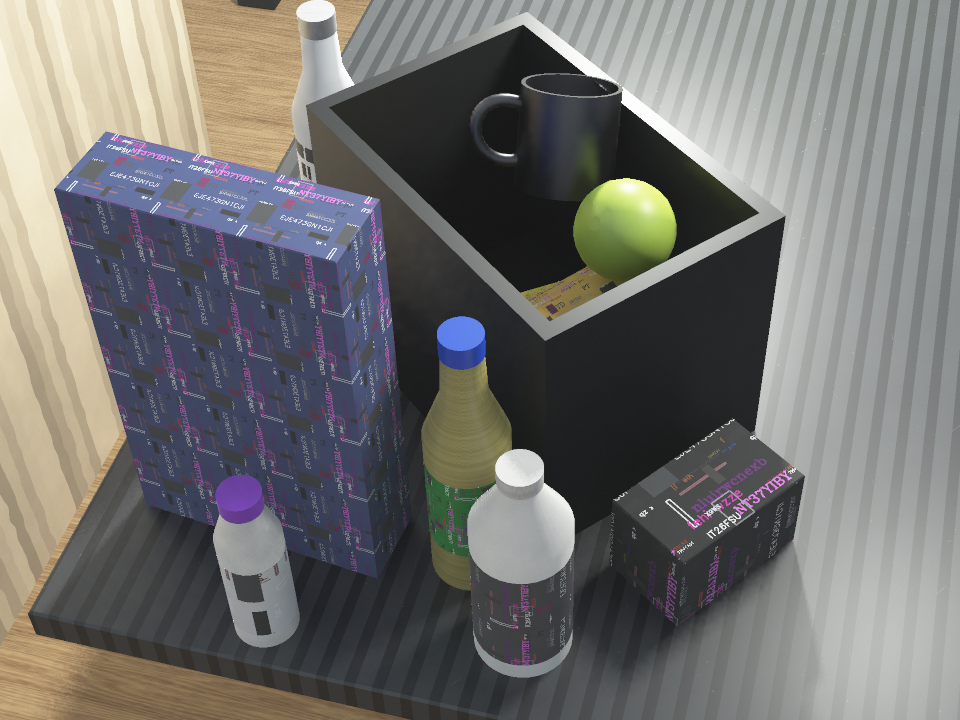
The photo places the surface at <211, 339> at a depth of 1015 mm.
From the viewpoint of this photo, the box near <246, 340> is 1001 mm away.
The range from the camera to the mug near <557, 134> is 1128 mm.
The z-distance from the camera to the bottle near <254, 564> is 1034 mm.
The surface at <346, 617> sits 1118 mm from the camera.
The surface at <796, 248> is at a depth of 1367 mm.
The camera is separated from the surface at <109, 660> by 1823 mm.
